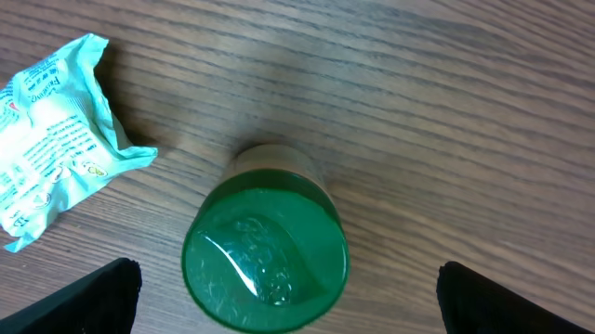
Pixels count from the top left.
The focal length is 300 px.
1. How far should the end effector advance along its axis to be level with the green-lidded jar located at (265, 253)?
approx. 1.6 centimetres
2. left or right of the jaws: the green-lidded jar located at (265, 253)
left
